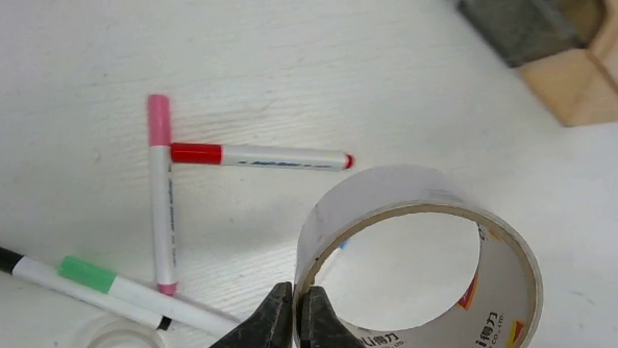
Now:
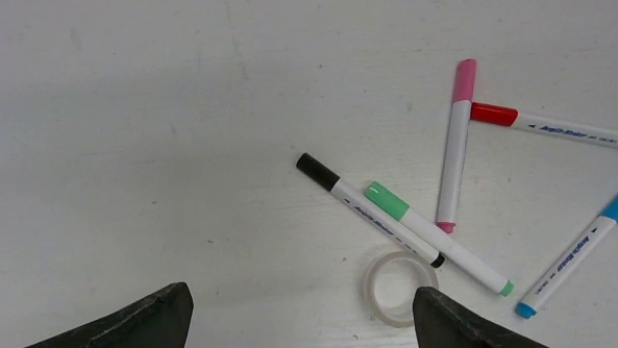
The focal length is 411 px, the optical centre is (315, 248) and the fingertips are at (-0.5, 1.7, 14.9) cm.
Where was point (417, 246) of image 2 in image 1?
[133, 316]
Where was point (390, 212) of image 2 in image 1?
[93, 285]
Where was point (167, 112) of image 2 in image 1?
out of view
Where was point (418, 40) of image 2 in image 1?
[88, 70]
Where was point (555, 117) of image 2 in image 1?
[265, 150]
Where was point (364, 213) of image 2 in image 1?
[61, 293]
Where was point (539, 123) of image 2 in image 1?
[249, 159]
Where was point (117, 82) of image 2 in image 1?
out of view
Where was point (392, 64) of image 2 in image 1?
[59, 104]
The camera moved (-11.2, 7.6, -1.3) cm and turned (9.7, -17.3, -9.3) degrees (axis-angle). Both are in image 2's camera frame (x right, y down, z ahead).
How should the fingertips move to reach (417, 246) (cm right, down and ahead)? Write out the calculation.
Match in image 1: (133, 316)
Lens distortion: small
With the camera's turn undone = (133, 316) rotated by (-9.7, 17.3, 9.3) degrees = (250, 362)
Disparity in x = 250 - 417 = -167 px
Pixels from centre = 250 - 315 = -65 px
Depth = (focal length * move right - pixels from centre * move ahead) / disparity = (411 * (-11.2) - (-65) * (-1.3)) / (-167) = (-4603.2 - 84.5) / (-167) = -4687.7 / (-167) = 28.1 cm
Right of the camera = (x - centre x) * depth / focal length = (417 - 315) * 28.1 / 411 = 7.0 cm
Down from the camera = (y - centre y) * depth / focal length = (246 - 248) * 28.1 / 411 = -0.1 cm
Offset = (right, down, depth) - fingertips = (7.0, -0.1, 28.1) - (-0.5, 1.7, 14.9) = (7.5, -1.8, 13.2) cm
Would closing now pinch that exact spot? no
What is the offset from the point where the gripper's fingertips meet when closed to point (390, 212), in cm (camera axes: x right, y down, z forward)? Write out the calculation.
Match in image 1: (93, 285)
Lens distortion: small
With the camera's turn undone = (93, 285) rotated by (-9.7, 17.3, 9.3) degrees = (223, 325)
Disparity in x = 223 - 390 = -167 px
Pixels from centre = 223 - 315 = -92 px
Depth = (focal length * move right - pixels from centre * move ahead) / disparity = (411 * (-11.2) - (-92) * (-1.3)) / (-167) = (-4603.2 - 119.6) / (-167) = -4722.8 / (-167) = 28.3 cm
Right of the camera = (x - centre x) * depth / focal length = (390 - 315) * 28.3 / 411 = 5.2 cm
Down from the camera = (y - centre y) * depth / focal length = (212 - 248) * 28.3 / 411 = -2.5 cm
Offset = (right, down, depth) - fingertips = (5.2, -2.5, 28.3) - (-0.5, 1.7, 14.9) = (5.7, -4.2, 13.4) cm
Would closing now pinch that exact spot? no
